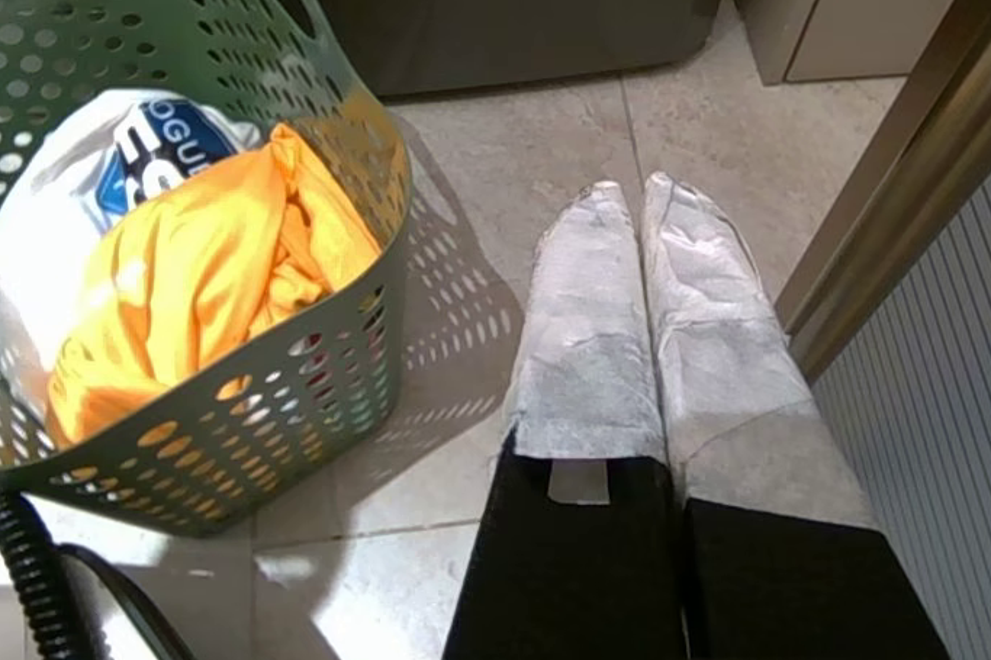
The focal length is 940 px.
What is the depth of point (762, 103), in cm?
87.7
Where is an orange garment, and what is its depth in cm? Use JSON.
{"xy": [247, 241], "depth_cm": 60.7}
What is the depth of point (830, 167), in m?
0.850
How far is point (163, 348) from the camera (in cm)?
60.4
